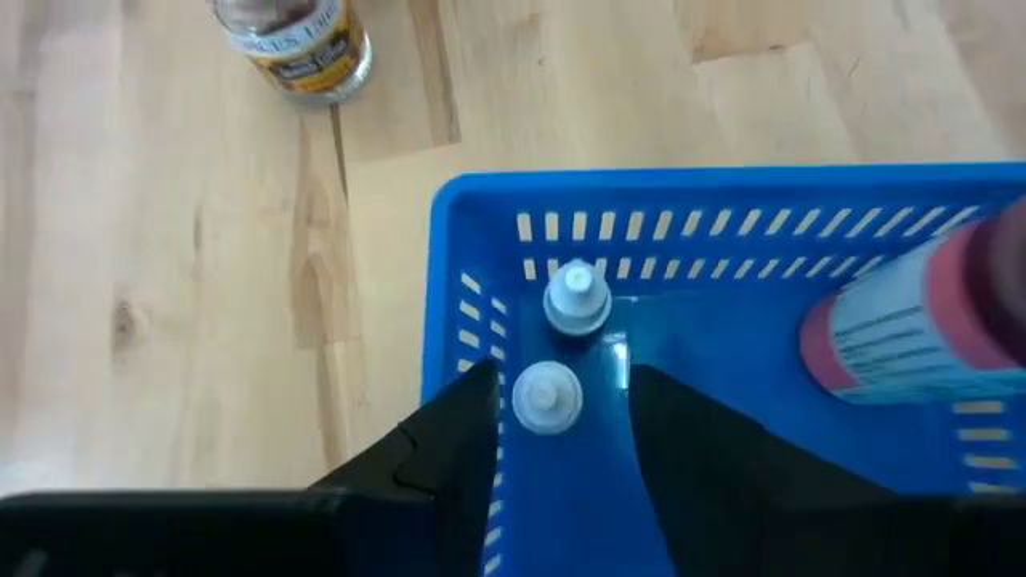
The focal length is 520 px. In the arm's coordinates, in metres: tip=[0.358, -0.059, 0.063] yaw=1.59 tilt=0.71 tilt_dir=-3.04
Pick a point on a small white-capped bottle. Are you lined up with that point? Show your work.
Small white-capped bottle: pixel (579, 298)
Spot straight below the gripper: (565, 392)
Error right in the picture ≈ 0.004 m
Error up in the picture ≈ 0.021 m
Picture right, in the arm's axes = (cos(yaw), sin(yaw)) = (cos(1.59), sin(1.59)) = (-0.019, 1.000)
Picture up, in the arm's axes = (-sin(yaw), cos(yaw)) = (-1.000, -0.019)
Move = error right × picture right + error up × picture up = 0.004 × (-0.019, 1.000) + 0.021 × (-1.000, -0.019) = (-0.021, 0.004) m
New position = tip + move = (0.358, -0.059) + (-0.021, 0.004) = (0.337, -0.055) m
Length of the move = √((-0.021)² + 0.004²) = 0.021 m
Lined up (within 0.02 m)? 0.021 ≥ 0.02, so no
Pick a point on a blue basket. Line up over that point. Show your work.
Blue basket: pixel (725, 247)
Spot straight below the gripper: (565, 392)
Error right in the picture ≈ 0.045 m
Error up in the picture ≈ 0.039 m
Picture right, in the arm's axes = (cos(yaw), sin(yaw)) = (cos(1.59), sin(1.59)) = (-0.019, 1.000)
Picture up, in the arm's axes = (-sin(yaw), cos(yaw)) = (-1.000, -0.019)
Move = error right × picture right + error up × picture up = 0.045 × (-0.019, 1.000) + 0.039 × (-1.000, -0.019) = (-0.040, 0.044) m
New position = tip + move = (0.358, -0.059) + (-0.040, 0.044) = (0.318, -0.015) m
Length of the move = √((-0.040)² + 0.044²) = 0.059 m
Lined up before moving (within 0.02 m)? 0.059 ≥ 0.02, so no
